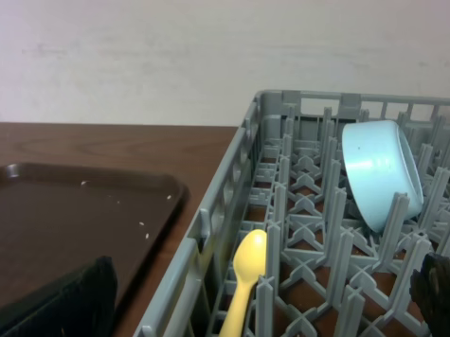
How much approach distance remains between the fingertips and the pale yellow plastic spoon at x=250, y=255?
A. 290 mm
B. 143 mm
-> B.
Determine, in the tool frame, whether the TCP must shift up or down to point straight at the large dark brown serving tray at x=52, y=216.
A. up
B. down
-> B.
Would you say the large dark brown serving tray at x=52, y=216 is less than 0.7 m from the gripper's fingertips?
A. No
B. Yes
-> B.
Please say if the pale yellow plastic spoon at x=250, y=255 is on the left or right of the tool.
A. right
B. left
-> B.
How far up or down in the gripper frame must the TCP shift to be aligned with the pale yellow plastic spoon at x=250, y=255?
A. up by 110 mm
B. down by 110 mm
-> B.
